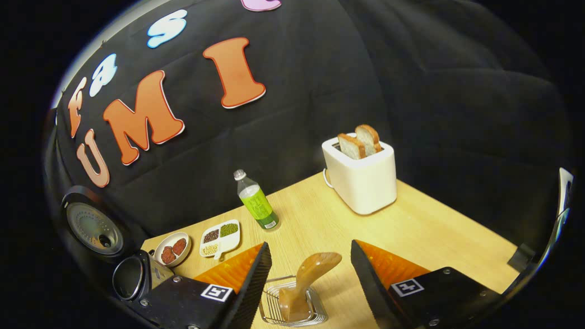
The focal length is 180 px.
Taking pixel [354, 223] as the closer one, how much farther is pixel [282, 206]? Roughly is fine. Tell me briefly.
Roughly 0.19 m farther from the camera.
Let me check the distance from pixel [434, 73] to pixel [282, 206]. Roughly is fine. Tell me briefly.
Around 0.75 m, point to point.
Tell me which of pixel [383, 216] and pixel [245, 222] sits nearer to the lens. Answer in a sentence.
Pixel [383, 216] is nearer.
